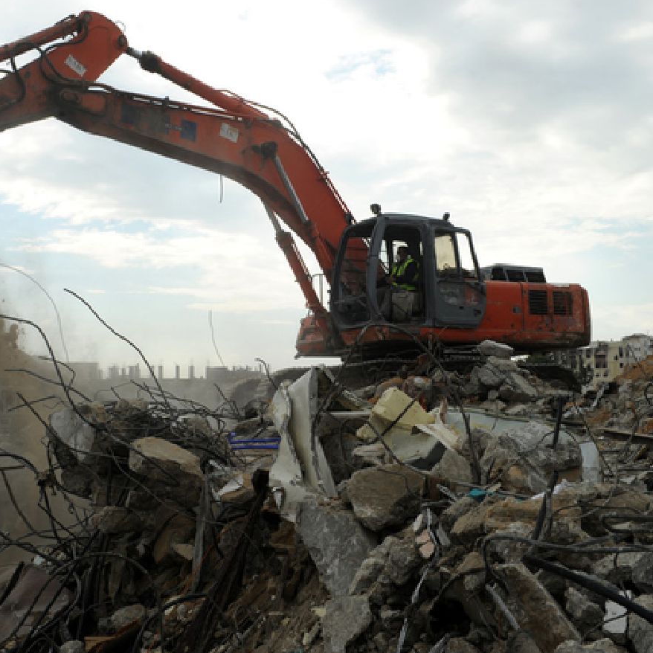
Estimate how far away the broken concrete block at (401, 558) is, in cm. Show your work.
Opposite edges: (400, 538), (400, 586)
Actual size ≈ 19.1 cm
Size in the image = 586 − 538 = 48 px
Focal length ≈ 780 px
Distance from the camera = focal length × actual size ÷ size in the image = 780 × 19.1 ÷ 48 = 310.4 cm
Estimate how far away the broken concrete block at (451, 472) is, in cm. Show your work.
Opposite edges: (438, 461), (472, 485)
Actual size ≈ 21.0 cm
Size in the image = √((472 − 438)² + (485 − 461)²) = 42 px
Distance from the camera = focal length × actual size ÷ size in the image = 780 × 21.0 ÷ 42 = 390.0 cm
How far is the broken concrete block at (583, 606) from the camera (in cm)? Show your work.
Opposite edges: (565, 590), (600, 630)
Actual size ≈ 18.3 cm
Size in the image = √((600 − 565)² + (630 − 590)²) = 53 px
Distance from the camera = focal length × actual size ÷ size in the image = 780 × 18.3 ÷ 53 = 269.3 cm
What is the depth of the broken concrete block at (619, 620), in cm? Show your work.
Opposite edges: (625, 591), (617, 642)
Actual size ≈ 17.3 cm
Size in the image = √((625 − 617)² + (642 − 591)²) = 52 px
Distance from the camera = focal length × actual size ÷ size in the image = 780 × 17.3 ÷ 52 = 259.5 cm
